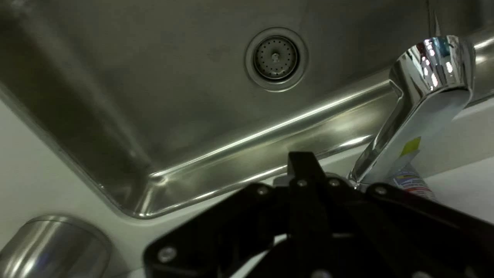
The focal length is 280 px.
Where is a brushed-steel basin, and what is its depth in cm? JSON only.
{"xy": [126, 77], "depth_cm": 52.6}
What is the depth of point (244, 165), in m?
0.55
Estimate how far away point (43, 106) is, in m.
0.44
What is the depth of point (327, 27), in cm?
48.2
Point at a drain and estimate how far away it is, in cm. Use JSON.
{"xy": [276, 56], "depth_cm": 50.9}
